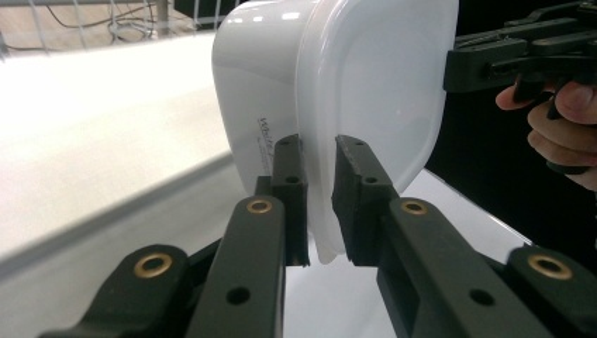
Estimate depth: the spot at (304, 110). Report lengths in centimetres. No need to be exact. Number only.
13
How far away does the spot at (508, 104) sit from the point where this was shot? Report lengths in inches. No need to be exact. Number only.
8
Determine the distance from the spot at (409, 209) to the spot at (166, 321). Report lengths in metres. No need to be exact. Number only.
0.06
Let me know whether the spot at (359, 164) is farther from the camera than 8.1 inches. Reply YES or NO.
NO
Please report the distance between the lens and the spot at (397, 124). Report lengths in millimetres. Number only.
184
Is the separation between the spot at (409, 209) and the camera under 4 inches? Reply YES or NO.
YES
